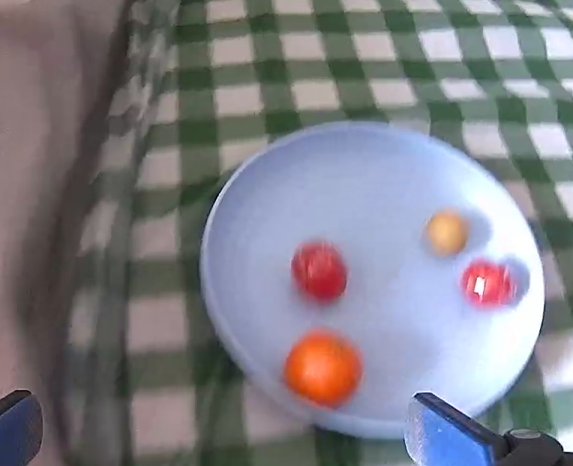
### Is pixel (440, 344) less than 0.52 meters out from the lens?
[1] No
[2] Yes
2

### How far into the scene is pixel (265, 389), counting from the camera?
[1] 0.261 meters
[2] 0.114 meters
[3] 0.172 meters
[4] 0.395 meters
1

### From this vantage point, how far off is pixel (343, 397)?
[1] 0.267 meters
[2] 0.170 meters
1

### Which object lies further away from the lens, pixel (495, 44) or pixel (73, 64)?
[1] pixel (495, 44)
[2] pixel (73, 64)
1

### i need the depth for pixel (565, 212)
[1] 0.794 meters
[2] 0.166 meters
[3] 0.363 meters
3

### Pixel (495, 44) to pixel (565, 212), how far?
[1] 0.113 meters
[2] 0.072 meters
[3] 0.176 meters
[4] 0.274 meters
3

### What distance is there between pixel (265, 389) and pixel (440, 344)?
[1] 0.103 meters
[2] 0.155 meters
1

